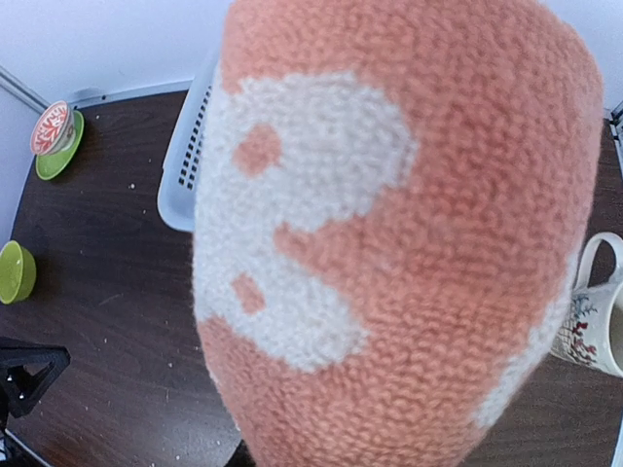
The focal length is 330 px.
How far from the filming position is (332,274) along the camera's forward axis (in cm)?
5.1

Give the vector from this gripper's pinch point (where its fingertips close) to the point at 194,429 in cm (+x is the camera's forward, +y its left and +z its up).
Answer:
(25.5, 15.7, -19.7)

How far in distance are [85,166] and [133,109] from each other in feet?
0.448

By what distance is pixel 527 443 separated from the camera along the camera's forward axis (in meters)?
0.281

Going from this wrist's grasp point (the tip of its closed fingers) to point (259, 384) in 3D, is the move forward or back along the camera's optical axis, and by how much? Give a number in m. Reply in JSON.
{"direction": "back", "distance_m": 0.034}

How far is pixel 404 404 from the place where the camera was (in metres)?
0.046

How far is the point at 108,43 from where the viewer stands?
0.400 metres

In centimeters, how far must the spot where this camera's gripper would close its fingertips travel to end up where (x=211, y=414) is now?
33.6

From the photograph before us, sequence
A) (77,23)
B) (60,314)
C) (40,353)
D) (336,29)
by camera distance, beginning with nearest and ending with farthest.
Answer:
(336,29) → (40,353) → (77,23) → (60,314)

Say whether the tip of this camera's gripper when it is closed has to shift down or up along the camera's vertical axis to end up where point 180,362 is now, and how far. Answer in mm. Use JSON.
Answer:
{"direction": "down", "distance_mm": 111}

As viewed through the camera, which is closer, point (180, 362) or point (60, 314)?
point (180, 362)

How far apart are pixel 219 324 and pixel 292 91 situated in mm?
45

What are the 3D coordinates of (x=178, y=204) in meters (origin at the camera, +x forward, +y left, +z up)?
(0.330, 0.146, 0.029)

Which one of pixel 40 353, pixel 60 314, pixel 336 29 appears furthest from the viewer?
pixel 60 314

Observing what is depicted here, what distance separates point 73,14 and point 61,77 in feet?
0.693

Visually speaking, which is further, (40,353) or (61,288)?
(61,288)

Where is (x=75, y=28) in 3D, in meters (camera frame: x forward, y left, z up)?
(0.358, 0.385, 0.324)

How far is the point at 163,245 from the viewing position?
41.7cm

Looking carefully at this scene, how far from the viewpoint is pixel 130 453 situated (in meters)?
0.347

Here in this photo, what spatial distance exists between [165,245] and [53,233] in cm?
27.5

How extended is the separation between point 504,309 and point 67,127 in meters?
0.664

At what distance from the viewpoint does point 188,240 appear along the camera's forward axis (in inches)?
16.25

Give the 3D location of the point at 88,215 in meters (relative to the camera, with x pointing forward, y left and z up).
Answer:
(0.456, 0.377, 0.027)

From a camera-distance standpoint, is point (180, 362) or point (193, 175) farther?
point (180, 362)

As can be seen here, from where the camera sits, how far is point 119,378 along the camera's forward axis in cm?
37.8

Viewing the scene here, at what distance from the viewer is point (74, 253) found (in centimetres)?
44.2

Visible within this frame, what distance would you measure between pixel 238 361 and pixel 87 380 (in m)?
0.508
